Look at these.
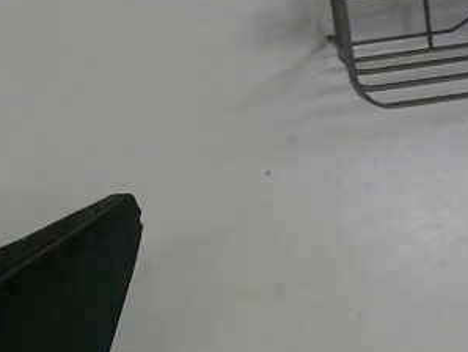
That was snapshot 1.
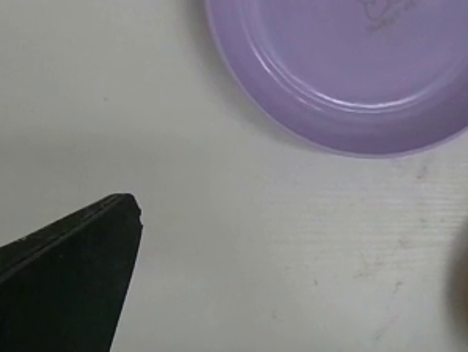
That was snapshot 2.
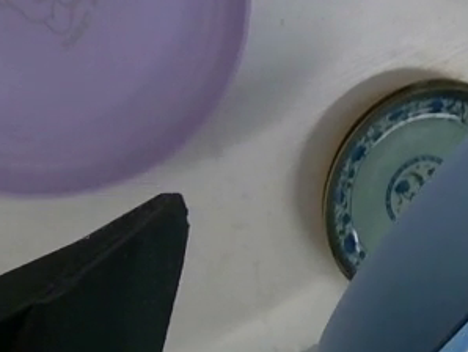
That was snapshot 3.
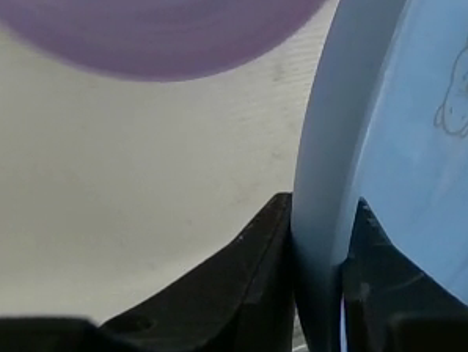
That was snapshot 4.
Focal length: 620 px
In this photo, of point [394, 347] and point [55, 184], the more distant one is point [55, 184].
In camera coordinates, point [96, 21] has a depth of 11 in.
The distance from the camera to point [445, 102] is 6 in.
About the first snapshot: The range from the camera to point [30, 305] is 4 in.
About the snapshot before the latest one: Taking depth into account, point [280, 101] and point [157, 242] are 9 in apart.
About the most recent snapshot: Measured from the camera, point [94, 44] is 11 in away.
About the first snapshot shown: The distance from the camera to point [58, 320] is 5 in.
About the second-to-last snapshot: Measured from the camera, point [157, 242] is 5 in away.
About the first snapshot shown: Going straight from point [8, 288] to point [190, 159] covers 12 in.
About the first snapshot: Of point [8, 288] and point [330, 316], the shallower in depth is point [8, 288].
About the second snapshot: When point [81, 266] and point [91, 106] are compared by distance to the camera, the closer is point [81, 266].
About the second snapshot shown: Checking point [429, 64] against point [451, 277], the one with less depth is point [429, 64].
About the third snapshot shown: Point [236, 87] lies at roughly 14 in from the camera.
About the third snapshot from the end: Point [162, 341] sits 16 in from the camera.
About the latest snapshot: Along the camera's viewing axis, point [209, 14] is 12 in out.
